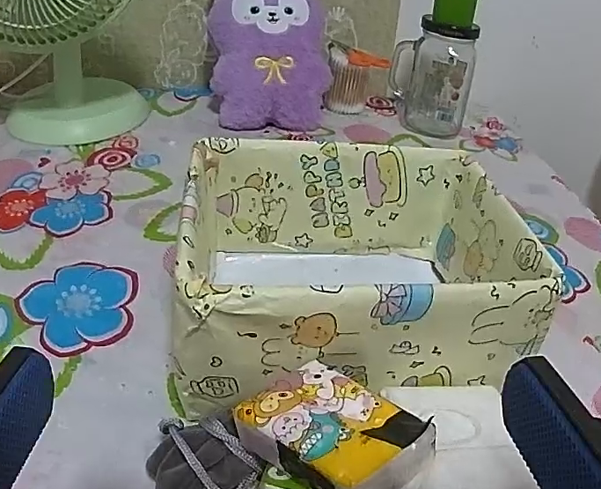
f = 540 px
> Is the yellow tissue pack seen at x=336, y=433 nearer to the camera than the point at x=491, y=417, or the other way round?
The yellow tissue pack seen at x=336, y=433
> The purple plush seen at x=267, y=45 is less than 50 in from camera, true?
Yes
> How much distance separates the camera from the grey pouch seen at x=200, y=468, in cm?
22.0 cm
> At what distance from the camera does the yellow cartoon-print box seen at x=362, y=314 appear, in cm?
23.7 cm
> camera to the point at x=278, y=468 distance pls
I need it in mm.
217 mm
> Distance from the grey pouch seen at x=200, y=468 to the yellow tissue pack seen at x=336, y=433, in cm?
6.5 cm
